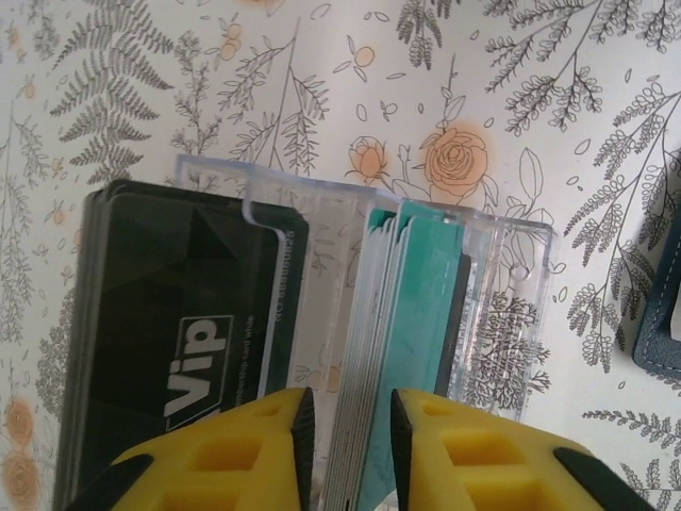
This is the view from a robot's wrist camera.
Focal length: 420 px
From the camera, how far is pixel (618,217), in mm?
155
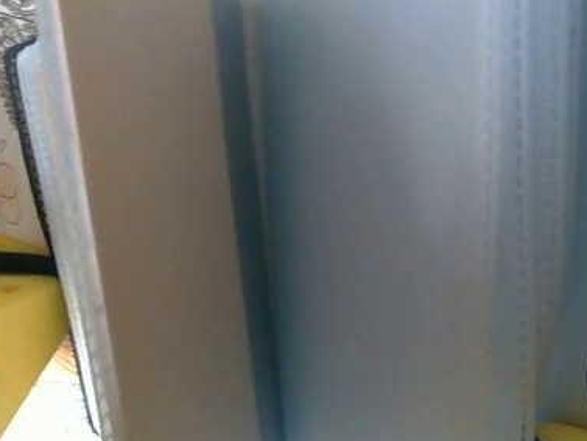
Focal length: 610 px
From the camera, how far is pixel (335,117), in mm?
88
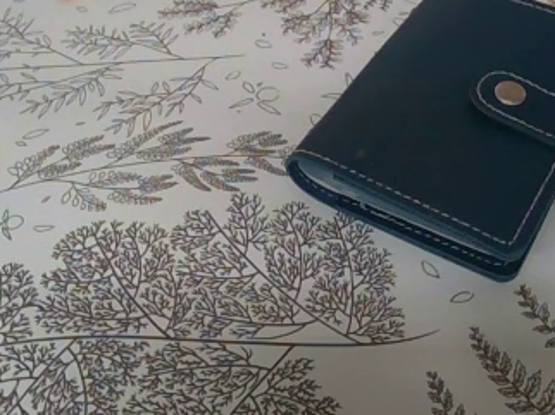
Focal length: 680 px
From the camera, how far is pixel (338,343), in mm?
186
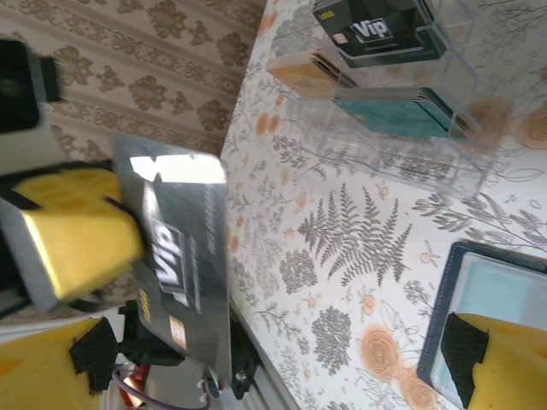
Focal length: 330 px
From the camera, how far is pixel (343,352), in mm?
311
